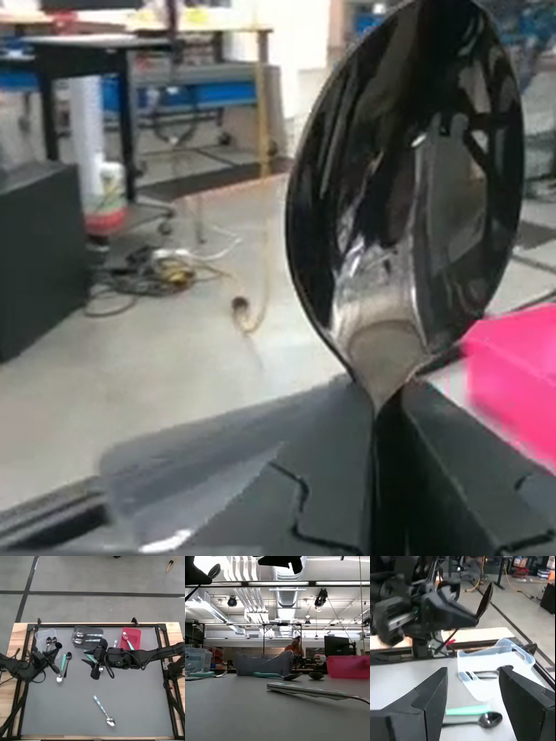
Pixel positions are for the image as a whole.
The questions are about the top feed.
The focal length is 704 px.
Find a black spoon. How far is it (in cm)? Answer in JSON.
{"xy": [403, 169], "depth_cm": 10.1}
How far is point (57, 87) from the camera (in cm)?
348.3
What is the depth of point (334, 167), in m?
0.097
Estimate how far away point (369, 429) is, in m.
0.085
